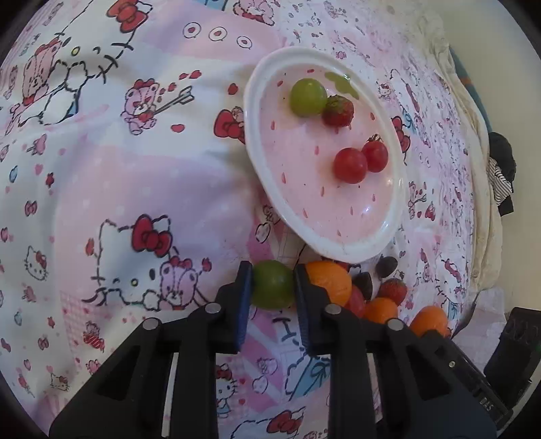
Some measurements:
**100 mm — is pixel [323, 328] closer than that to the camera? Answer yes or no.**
Yes.

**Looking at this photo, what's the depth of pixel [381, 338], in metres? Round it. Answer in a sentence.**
The depth of pixel [381, 338] is 0.06 m.

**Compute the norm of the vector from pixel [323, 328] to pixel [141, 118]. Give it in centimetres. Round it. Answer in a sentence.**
The estimated distance from pixel [141, 118] to pixel [323, 328] is 15 cm.

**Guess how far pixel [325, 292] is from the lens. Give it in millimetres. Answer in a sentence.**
The z-distance from the camera to pixel [325, 292] is 94 mm.

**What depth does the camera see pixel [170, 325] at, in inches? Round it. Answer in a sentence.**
The z-distance from the camera to pixel [170, 325] is 3 in.

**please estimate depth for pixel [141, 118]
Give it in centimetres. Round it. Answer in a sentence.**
The depth of pixel [141, 118] is 10 cm.

